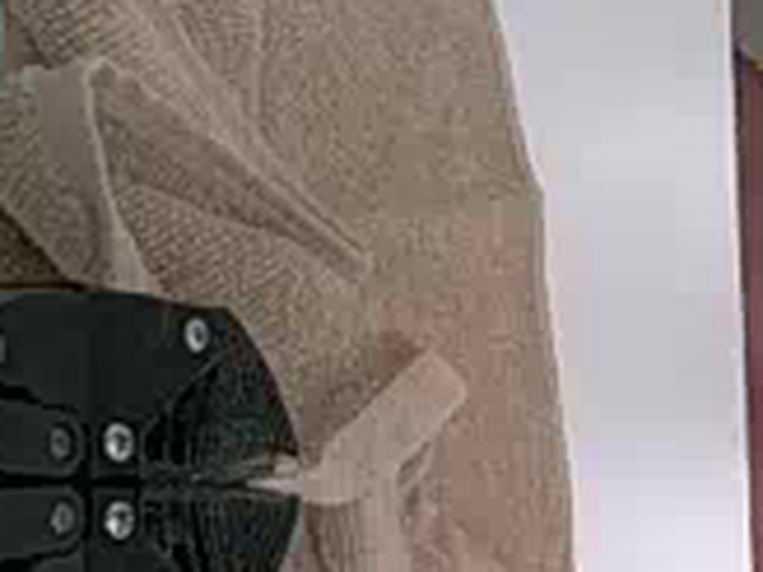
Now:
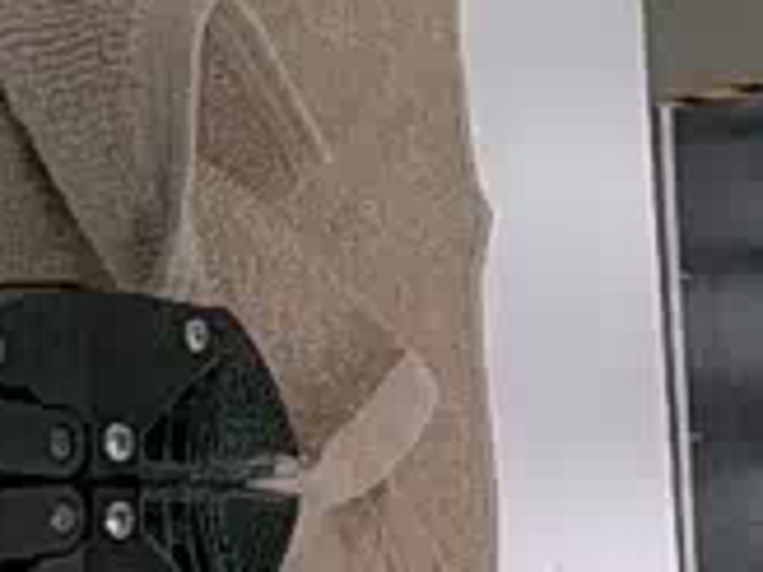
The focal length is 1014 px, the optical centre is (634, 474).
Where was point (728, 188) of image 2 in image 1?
out of view
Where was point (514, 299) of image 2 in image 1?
[573, 216]
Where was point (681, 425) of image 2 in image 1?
out of view
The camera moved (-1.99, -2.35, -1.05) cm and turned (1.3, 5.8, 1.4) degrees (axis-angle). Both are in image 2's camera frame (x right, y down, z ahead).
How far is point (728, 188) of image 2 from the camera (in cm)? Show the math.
Same point in image 1: out of view, so can't triangulate
Depth by eye ≈ 382.0 cm
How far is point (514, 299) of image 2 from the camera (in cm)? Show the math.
Same point in image 1: (573, 216)
Lens distortion: small
With the camera's turn undone = (573, 216) rotated by (-1.3, -5.8, -1.4) degrees = (464, 240)
Parallax in y = 240 - 299 = -59 px
Pixels from centre = 240 - 474 = -234 px
Depth = (focal length × move down - pixels from centre × move ahead) / parallax = (1014 × (-2.35) - (-234) × (-1.05)) / (-59) = (-2382.9 - 245.7) / (-59) = -2628.6 / (-59) = 44.6 cm
